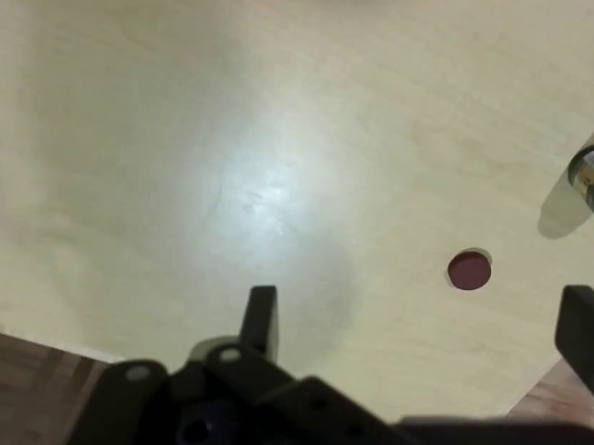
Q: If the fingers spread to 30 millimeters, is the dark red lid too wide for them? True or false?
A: true
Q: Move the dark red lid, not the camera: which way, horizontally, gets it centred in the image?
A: left
